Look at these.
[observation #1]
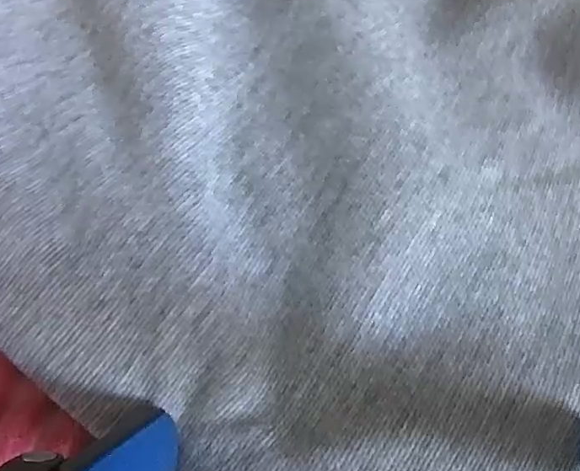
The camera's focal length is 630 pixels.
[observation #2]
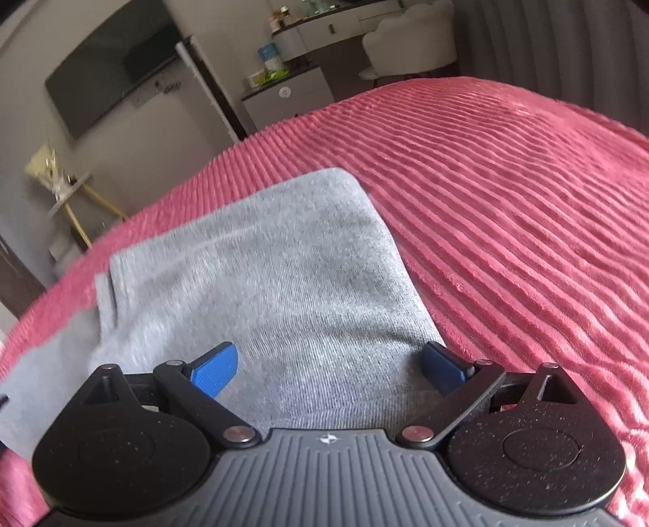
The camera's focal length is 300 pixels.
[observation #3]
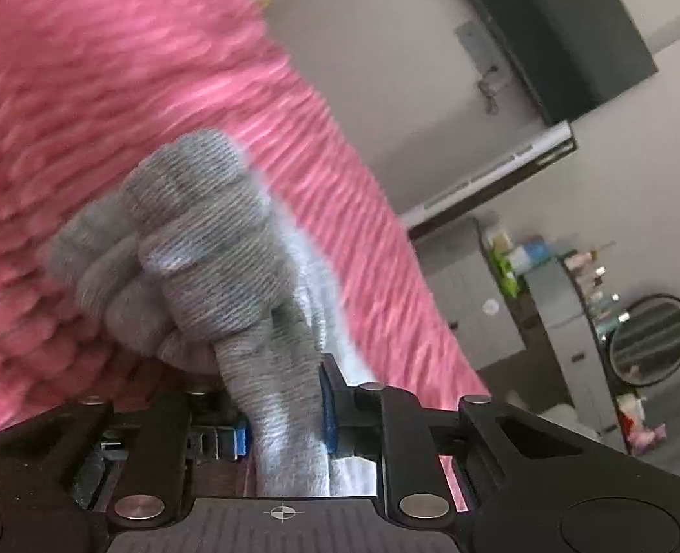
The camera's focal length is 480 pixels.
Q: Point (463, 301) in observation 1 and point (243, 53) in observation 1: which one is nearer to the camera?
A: point (463, 301) in observation 1
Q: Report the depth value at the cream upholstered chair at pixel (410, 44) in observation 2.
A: 90.6 cm
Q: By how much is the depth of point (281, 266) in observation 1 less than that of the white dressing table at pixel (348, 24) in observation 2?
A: 81.3 cm
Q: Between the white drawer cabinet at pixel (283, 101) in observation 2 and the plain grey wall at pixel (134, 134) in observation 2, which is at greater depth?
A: the plain grey wall
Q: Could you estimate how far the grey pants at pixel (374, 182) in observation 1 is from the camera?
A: 17.7 cm
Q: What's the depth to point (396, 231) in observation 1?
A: 16.9 cm
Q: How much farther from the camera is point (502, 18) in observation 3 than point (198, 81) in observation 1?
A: 129.1 cm
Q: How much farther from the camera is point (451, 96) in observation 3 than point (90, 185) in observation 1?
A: 150.5 cm
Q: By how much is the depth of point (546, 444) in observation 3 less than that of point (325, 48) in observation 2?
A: 100.3 cm
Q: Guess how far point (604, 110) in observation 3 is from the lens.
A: 150.8 cm
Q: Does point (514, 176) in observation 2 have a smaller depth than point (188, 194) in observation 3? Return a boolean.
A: false
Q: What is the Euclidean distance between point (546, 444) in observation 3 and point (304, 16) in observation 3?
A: 186.1 cm
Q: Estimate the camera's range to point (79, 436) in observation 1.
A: 14.4 cm
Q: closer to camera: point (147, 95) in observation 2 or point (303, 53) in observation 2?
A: point (303, 53) in observation 2
